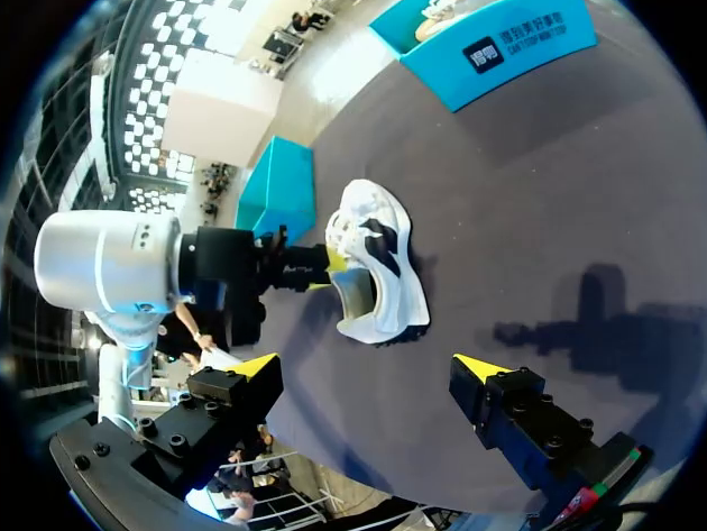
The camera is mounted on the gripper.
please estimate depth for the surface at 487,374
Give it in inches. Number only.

3.0

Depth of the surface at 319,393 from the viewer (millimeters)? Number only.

508

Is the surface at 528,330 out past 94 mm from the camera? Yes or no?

yes

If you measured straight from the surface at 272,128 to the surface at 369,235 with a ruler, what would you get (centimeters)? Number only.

554.3

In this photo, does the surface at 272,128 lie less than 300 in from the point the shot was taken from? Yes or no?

yes

